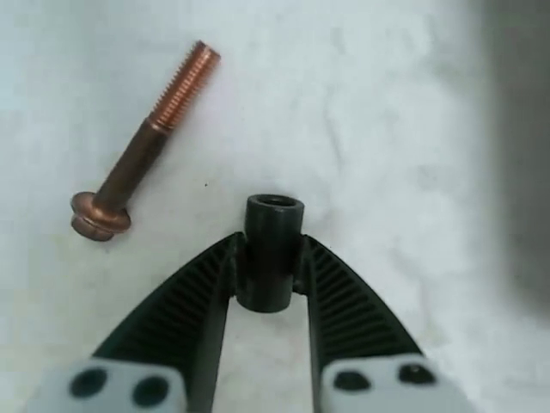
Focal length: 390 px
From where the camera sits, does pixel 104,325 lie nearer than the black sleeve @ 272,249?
No.
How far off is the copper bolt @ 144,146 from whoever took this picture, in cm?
It's 11.4 cm away.
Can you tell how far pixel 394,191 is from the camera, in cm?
10.4 cm or so.
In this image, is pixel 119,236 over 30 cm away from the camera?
No.
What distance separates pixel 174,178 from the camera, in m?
Maybe 0.123 m.
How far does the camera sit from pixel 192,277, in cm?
10.5 cm or so.
